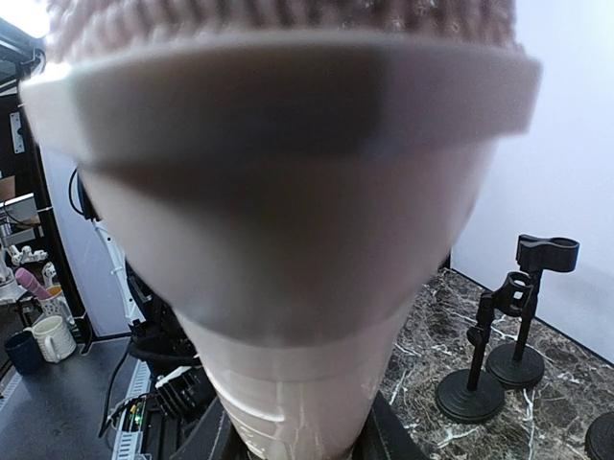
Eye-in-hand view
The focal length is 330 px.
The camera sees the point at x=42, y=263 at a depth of 96 cm.
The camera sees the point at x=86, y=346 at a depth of 68 cm.
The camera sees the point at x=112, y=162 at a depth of 4 cm.
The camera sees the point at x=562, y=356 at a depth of 43 cm.
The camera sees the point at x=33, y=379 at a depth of 54 cm.
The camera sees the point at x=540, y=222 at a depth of 55 cm.
